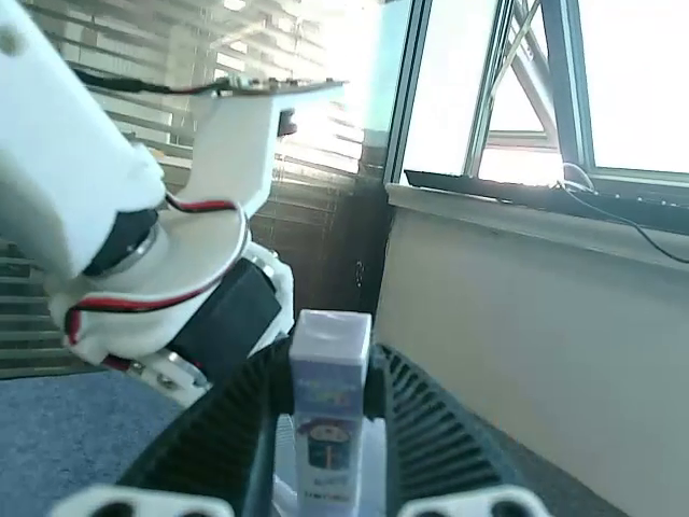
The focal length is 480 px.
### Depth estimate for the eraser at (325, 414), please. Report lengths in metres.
0.120 metres

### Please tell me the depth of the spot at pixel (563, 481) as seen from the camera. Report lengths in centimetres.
51.3 centimetres

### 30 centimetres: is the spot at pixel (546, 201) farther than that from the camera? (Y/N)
Y

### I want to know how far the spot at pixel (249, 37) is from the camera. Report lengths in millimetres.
630 millimetres

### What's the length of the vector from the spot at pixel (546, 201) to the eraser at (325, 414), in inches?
17.7 inches

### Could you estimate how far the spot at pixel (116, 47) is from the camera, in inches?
21.9 inches

